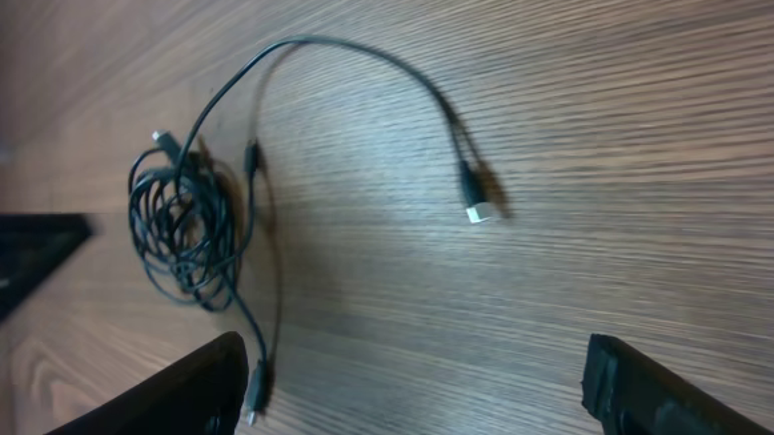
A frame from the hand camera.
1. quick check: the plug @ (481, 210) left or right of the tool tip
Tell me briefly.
Confirmed: right.
